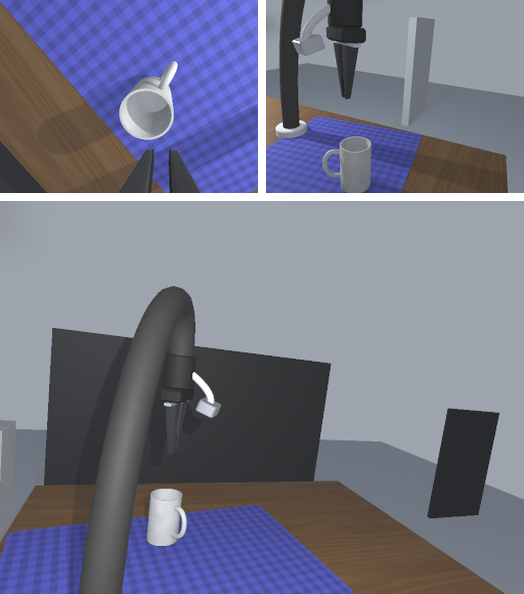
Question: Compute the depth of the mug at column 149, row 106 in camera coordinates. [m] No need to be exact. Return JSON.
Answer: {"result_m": 0.30}

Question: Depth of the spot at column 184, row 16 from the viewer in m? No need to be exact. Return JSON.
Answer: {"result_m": 0.26}

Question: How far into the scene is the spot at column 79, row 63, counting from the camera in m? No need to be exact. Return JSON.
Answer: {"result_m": 0.31}

